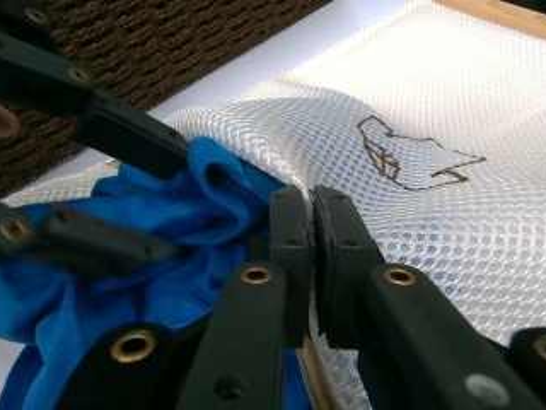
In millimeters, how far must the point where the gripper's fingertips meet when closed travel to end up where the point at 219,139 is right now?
56

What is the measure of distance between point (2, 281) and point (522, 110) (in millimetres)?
312

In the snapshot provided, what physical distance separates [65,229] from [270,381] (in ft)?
0.197

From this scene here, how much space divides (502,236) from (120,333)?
123 mm

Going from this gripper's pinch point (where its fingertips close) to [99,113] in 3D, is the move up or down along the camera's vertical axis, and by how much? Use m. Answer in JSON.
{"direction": "up", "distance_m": 0.040}

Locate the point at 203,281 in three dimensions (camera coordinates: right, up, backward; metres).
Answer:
(-0.025, -0.028, -0.136)

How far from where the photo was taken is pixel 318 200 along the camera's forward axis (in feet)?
0.344

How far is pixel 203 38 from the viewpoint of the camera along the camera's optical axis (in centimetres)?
27.9

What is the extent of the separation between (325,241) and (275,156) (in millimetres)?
50

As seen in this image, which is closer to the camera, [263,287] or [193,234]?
[263,287]

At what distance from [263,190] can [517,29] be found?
0.299 meters

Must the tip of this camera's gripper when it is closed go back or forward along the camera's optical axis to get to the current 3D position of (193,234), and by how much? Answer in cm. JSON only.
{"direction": "forward", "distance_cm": 3.1}

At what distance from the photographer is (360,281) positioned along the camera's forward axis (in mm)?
79

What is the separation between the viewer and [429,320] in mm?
60

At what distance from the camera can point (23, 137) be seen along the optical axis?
230 mm

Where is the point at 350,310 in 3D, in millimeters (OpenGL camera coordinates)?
(17, -23, -81)

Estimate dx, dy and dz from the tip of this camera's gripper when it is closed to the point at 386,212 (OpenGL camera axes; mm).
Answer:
(34, 6, -29)

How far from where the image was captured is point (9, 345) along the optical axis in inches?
7.30

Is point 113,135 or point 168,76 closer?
point 113,135

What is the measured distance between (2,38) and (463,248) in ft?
0.513

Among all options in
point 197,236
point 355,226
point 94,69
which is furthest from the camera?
point 94,69

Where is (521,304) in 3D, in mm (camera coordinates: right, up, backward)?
(80, -32, -118)

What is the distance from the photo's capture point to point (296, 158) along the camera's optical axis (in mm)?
139

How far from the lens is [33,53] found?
11.5cm

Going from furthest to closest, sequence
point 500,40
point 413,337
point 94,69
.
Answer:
point 500,40
point 94,69
point 413,337

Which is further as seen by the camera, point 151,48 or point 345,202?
point 151,48

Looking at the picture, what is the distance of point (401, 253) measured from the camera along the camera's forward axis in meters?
0.117
